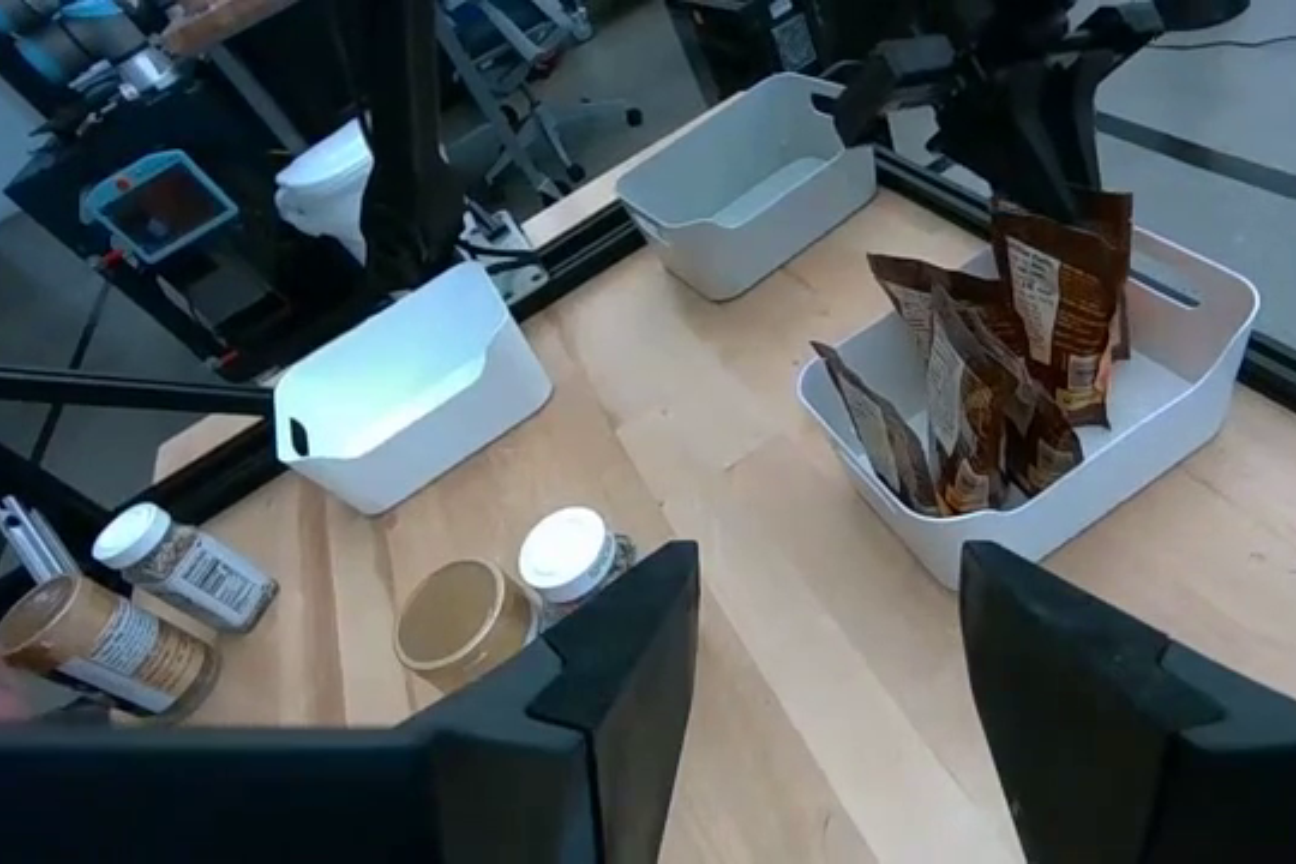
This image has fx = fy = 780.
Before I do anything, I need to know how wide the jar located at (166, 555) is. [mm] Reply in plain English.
Measured across, the jar located at (166, 555) comes to 50 millimetres.
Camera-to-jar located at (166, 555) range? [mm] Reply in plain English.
The z-distance from the camera to the jar located at (166, 555) is 513 millimetres.
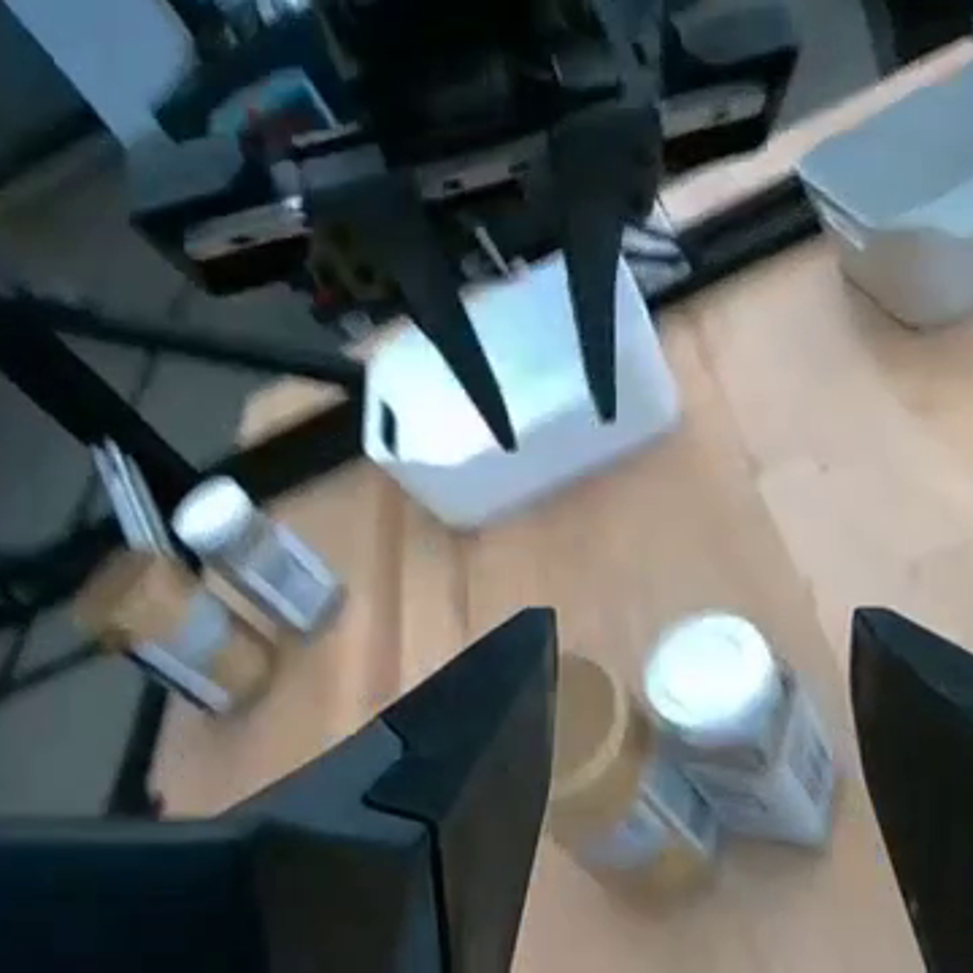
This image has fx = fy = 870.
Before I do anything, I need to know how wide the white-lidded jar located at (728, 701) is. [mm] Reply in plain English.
Measured across, the white-lidded jar located at (728, 701) comes to 51 millimetres.
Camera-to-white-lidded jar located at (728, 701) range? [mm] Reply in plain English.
The z-distance from the camera to the white-lidded jar located at (728, 701) is 289 millimetres.
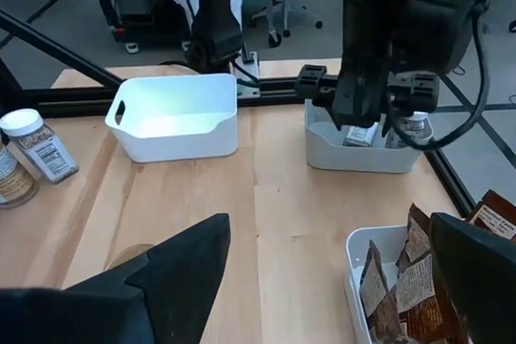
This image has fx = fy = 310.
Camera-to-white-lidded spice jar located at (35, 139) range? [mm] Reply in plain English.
The z-distance from the camera to the white-lidded spice jar located at (35, 139) is 419 millimetres.
